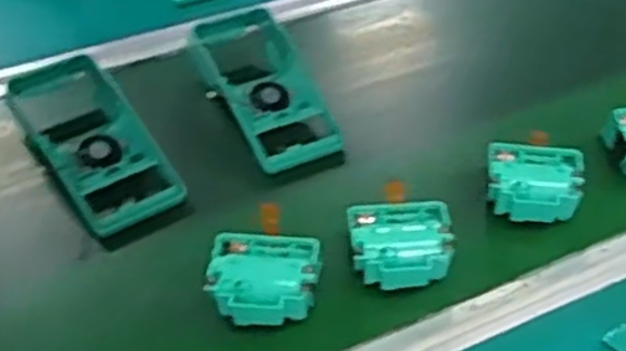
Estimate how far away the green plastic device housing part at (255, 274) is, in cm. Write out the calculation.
Endpoints: (205, 276), (319, 276)
Actual size ≈ 8.4 cm
Apparent size = 319 − 205 = 114 px
Focal length ≈ 810 px
Distance from the camera = focal length × actual size / apparent size = 810 × 8.4 / 114 = 59.7 cm
